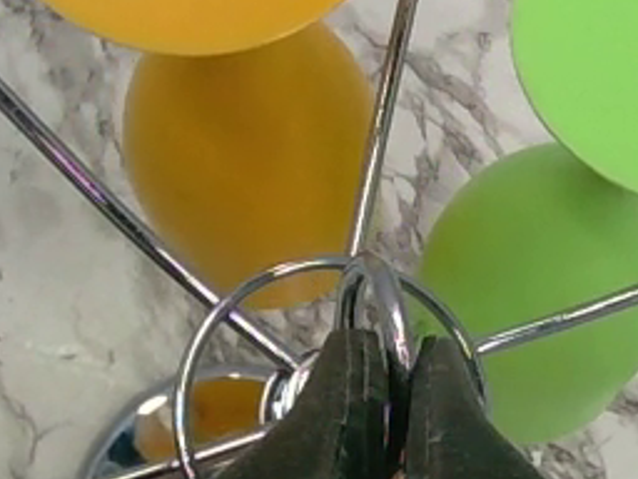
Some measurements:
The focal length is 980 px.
Determine whether point column 429, row 73 is located at a distance greater than 30 cm from the camera. True or false? -> True
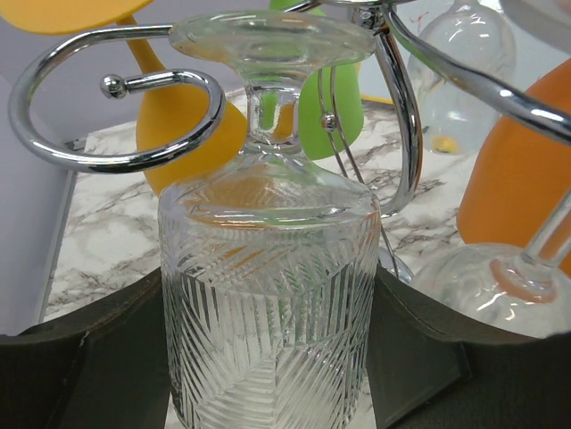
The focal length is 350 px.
Determine whether point column 230, row 172 is located at a distance greater than 20 cm from the camera. True or false? -> False
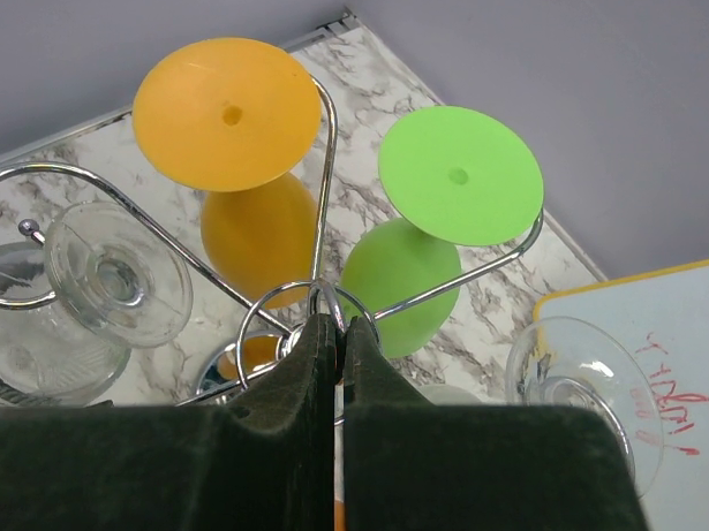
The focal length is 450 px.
Determine whether point column 440, row 52 is located at a distance greater than 100 cm from the camera. True or false? -> False
